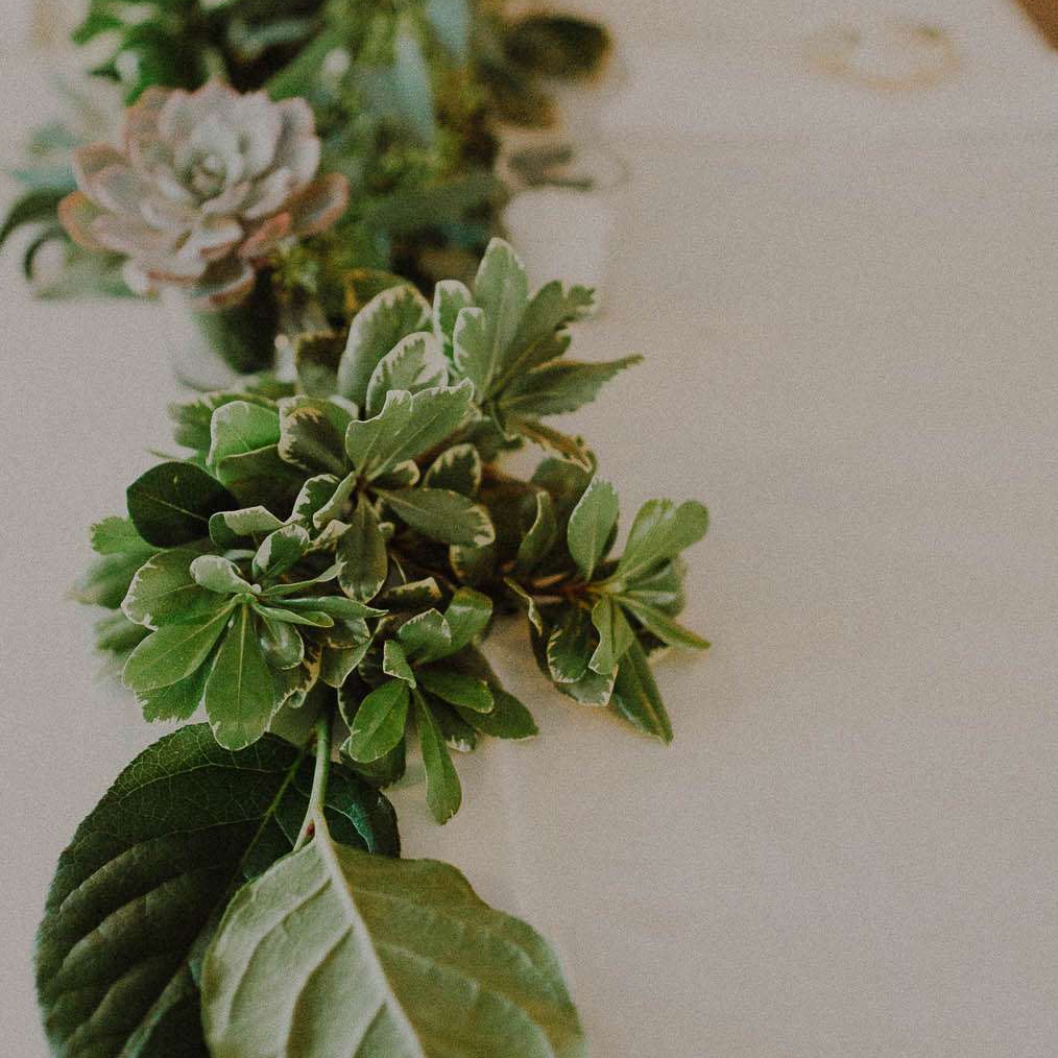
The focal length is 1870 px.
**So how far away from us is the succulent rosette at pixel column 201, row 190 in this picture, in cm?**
64.4 centimetres, roughly.

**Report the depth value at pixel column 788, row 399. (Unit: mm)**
The camera is 736 millimetres from pixel column 788, row 399.

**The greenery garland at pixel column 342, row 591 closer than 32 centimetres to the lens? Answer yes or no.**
No

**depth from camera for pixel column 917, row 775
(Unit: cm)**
Roughly 59.5 centimetres.

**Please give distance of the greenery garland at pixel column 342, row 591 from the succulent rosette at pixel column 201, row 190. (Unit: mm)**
approx 171 millimetres

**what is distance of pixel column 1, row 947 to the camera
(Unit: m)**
The camera is 0.544 metres from pixel column 1, row 947.

